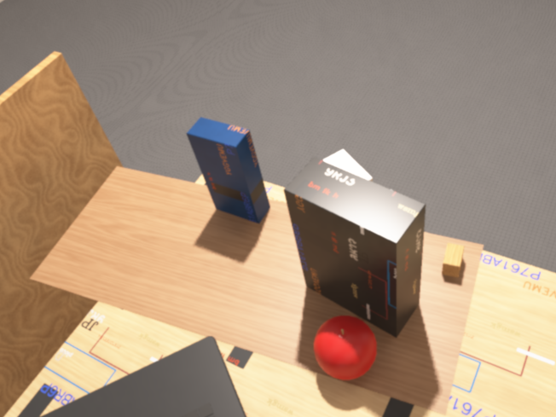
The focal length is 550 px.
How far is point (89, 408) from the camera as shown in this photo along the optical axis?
0.748m

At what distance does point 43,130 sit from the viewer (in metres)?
1.048

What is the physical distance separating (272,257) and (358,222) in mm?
290

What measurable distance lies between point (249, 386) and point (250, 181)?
0.305 metres

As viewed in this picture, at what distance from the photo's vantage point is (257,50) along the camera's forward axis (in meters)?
2.705

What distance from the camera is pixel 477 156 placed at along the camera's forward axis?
202.7cm

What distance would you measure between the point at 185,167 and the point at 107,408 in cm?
157.5

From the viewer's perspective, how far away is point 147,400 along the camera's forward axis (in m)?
0.742

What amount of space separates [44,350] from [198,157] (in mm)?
667

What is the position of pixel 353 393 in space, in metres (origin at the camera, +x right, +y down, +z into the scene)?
(0.099, 0.242, 0.713)

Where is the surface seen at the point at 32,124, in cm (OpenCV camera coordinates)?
(-45.8, -15.8, 102.5)

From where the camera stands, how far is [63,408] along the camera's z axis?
0.755m

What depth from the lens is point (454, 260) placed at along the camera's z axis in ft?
2.560

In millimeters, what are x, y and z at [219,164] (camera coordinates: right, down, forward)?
(-90, -68, 842)

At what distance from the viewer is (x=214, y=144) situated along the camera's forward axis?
2.651ft

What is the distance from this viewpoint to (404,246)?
24.00 inches

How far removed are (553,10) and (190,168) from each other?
183.2cm
